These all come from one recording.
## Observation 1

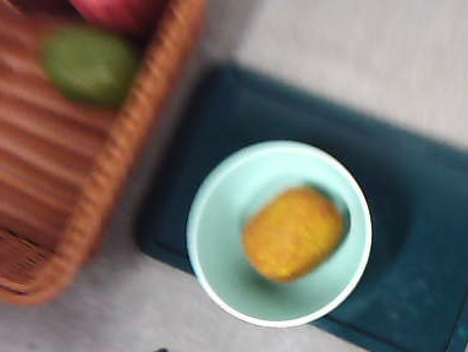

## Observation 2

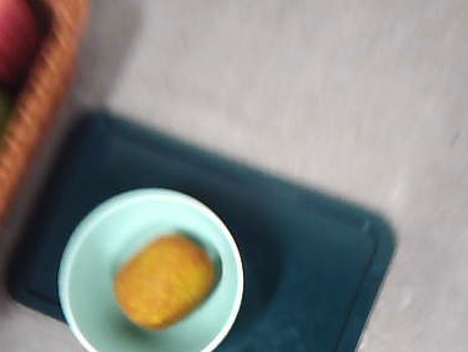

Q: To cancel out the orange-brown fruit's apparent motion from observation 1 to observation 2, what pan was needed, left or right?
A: Left.
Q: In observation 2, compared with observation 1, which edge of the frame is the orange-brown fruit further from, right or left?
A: Right.
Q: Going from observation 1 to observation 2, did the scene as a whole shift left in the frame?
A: Yes.
